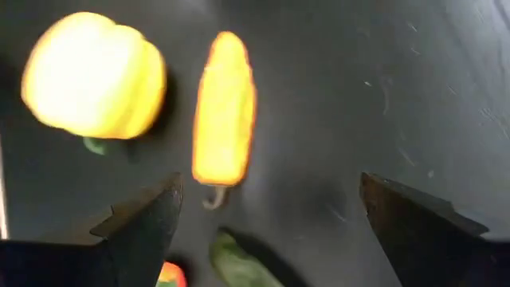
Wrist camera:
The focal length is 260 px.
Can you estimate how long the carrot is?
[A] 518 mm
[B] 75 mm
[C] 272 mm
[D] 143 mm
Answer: D
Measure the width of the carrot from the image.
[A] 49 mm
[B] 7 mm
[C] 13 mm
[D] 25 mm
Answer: A
